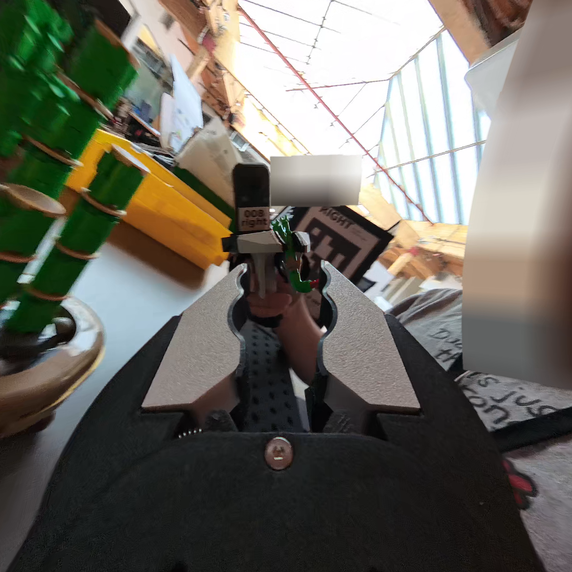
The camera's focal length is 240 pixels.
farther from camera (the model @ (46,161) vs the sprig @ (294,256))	The sprig.
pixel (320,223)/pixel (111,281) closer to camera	Pixel (111,281).
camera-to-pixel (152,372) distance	7.2 centimeters.
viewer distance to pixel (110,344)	21.2 centimeters.
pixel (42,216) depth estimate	9.2 centimeters.
